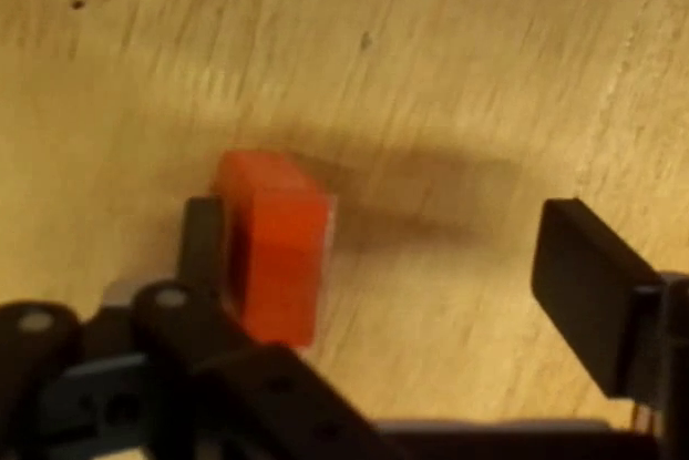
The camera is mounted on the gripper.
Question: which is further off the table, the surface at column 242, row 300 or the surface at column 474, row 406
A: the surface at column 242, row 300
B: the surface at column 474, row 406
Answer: A: the surface at column 242, row 300

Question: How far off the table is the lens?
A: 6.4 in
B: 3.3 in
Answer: A: 6.4 in

